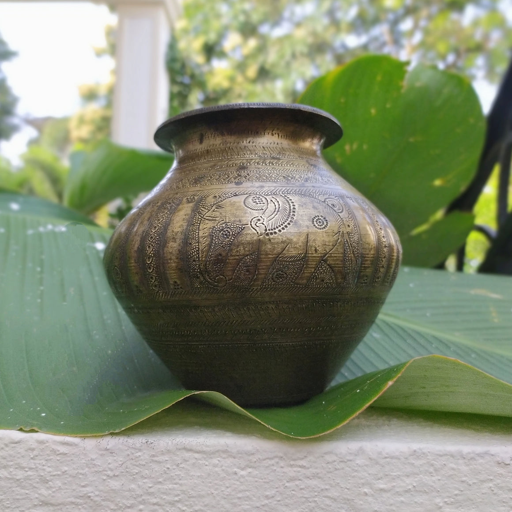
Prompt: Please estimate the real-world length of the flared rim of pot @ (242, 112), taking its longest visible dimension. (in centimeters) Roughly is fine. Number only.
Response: 9

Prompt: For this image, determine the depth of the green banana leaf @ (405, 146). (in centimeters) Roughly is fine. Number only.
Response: 60

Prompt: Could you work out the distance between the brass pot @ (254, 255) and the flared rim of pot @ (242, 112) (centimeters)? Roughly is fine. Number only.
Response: 7

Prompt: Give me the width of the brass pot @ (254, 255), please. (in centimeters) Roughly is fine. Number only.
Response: 14

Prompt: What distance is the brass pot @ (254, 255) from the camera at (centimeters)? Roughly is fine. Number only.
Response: 36

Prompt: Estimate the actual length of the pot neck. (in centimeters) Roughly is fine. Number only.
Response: 7

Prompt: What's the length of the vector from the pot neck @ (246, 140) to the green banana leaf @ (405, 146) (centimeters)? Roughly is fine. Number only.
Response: 23

